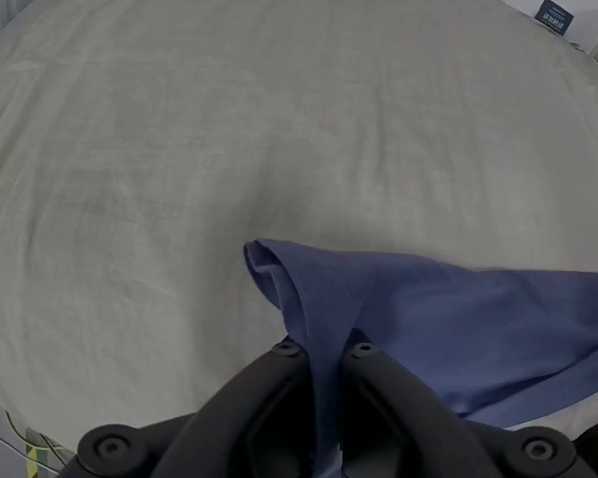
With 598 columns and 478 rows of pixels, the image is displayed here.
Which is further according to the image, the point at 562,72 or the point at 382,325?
the point at 562,72

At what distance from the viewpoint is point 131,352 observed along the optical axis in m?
0.189

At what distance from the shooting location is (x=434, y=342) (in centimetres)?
20.3

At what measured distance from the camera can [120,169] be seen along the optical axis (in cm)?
23.8

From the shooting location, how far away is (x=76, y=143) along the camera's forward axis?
242 millimetres

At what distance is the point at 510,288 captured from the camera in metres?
0.218

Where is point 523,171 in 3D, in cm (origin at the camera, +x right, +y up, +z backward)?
(28.5, 7.9, -29.1)

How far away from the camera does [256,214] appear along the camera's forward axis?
0.237 meters

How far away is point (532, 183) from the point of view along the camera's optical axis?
0.287 metres

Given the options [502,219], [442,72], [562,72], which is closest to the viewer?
[502,219]

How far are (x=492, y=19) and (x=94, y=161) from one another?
897 mm

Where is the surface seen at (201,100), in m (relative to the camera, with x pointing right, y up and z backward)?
(-0.106, 0.141, -0.274)

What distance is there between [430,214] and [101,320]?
0.973 feet

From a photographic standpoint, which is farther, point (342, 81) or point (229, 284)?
point (342, 81)

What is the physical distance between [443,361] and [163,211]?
256mm

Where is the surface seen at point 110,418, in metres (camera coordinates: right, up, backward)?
(-0.145, -0.139, -0.168)

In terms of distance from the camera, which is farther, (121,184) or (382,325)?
(121,184)

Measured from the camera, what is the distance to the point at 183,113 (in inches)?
10.50

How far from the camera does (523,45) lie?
18.13 inches

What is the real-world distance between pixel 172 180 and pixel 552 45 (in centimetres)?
107.4

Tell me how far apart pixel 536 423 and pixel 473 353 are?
11.7 cm

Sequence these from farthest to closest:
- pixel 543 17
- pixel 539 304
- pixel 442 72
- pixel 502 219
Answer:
1. pixel 543 17
2. pixel 442 72
3. pixel 502 219
4. pixel 539 304

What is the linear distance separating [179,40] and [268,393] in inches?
16.31
